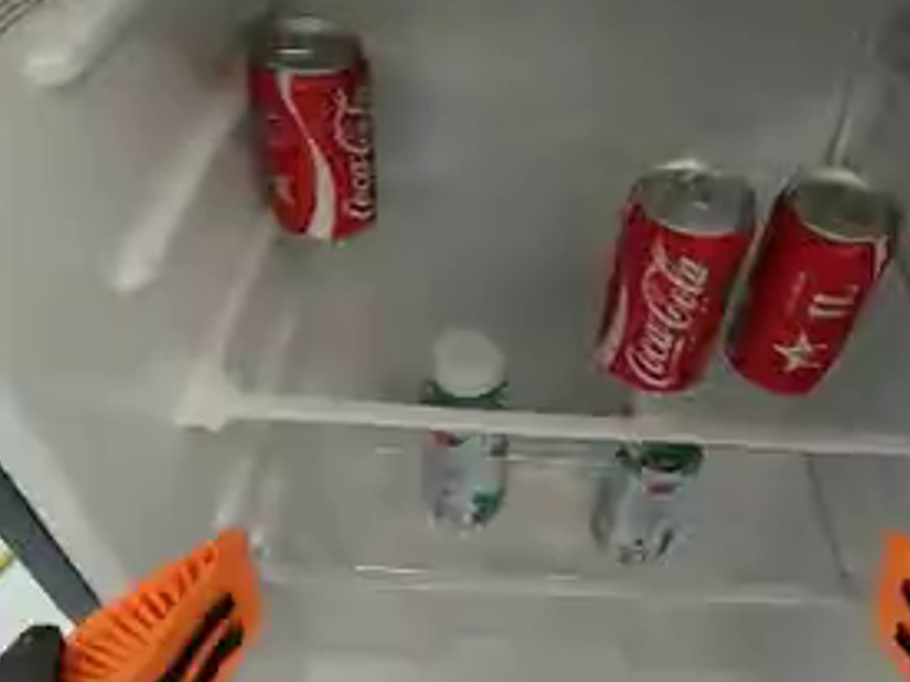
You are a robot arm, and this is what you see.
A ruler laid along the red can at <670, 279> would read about 11.1 cm.
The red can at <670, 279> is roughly 5.5 cm across.
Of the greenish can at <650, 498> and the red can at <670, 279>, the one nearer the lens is the red can.
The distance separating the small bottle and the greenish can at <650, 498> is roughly 11.7 cm.
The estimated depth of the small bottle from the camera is 50.9 cm.
